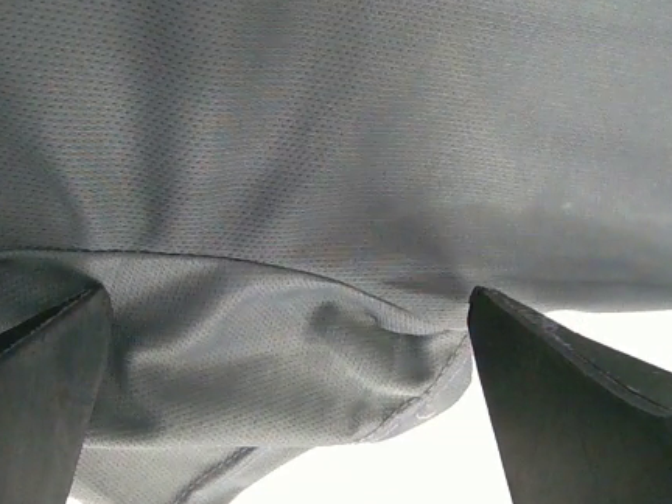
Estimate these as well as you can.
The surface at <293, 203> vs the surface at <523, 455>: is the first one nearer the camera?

no

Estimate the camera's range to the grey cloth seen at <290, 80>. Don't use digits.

thirteen centimetres

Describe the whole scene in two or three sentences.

A piece of grey fabric with a fine mesh texture fills most of the view, with folds and stitched seams visible. Two dark gripper fingers reach in from the lower left and lower right. A bright white surface shows along the bottom and at the right.

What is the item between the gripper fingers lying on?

It is lying on a plain white surface.

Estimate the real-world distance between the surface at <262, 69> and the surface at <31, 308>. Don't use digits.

eight centimetres

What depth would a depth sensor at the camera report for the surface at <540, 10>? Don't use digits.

fourteen centimetres

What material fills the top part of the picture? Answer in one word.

Fabric

